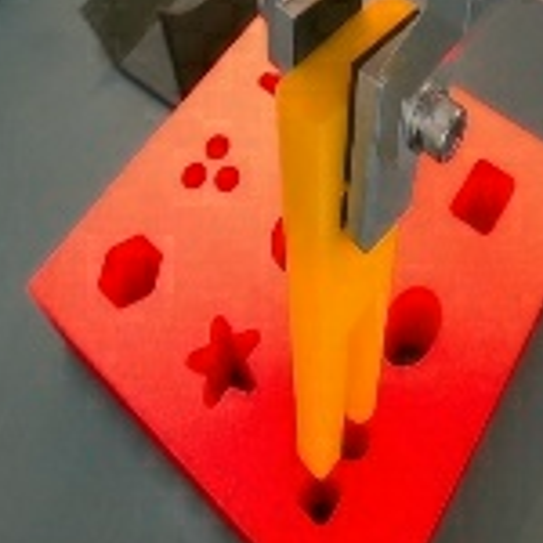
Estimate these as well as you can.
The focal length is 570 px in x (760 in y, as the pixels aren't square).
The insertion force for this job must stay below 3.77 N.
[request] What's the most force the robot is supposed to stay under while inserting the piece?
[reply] The insertion force must stay below 3.77 N.
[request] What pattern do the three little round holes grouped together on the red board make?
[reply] A triangle
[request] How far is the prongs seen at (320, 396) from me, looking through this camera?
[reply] The scene depth at the prongs seen at (320, 396) is 188mm.
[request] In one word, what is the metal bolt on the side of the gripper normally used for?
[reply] Fastening
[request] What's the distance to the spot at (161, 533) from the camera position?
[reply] The range from the camera to the spot at (161, 533) is 303mm.
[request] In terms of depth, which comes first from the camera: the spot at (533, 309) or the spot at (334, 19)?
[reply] Looking at the spot at (533, 309) and the spot at (334, 19), what sits nearer the lens is the spot at (334, 19).
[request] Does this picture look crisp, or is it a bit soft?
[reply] The picture looks a bit soft and blurry, with little fine detail.
